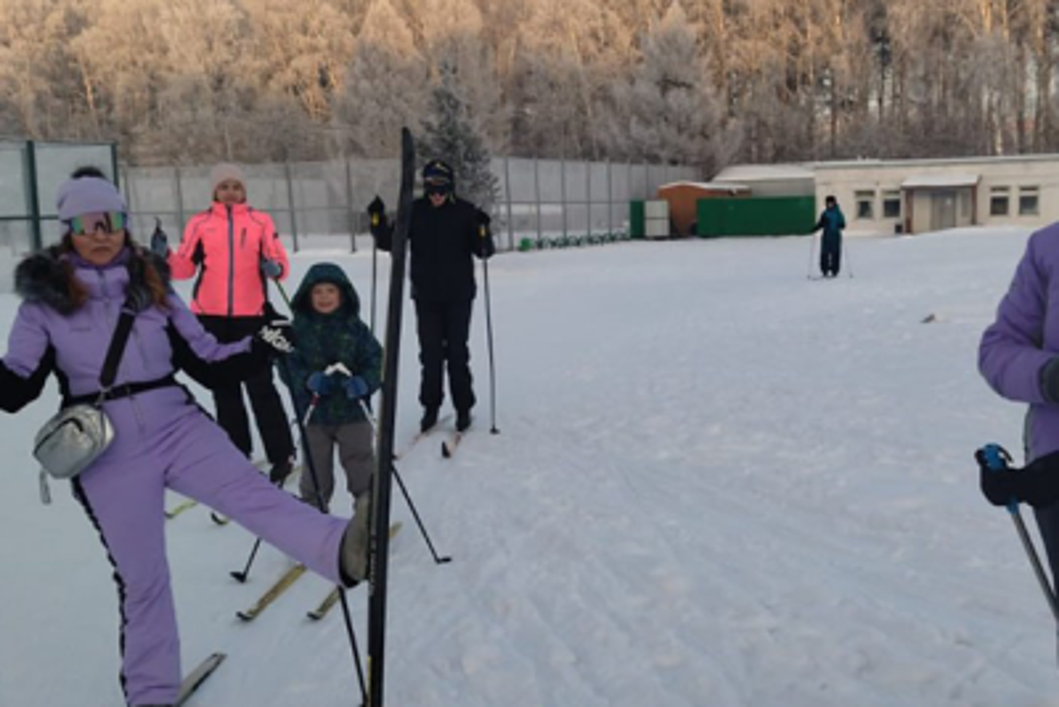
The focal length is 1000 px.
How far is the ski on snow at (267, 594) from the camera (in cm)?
480.7
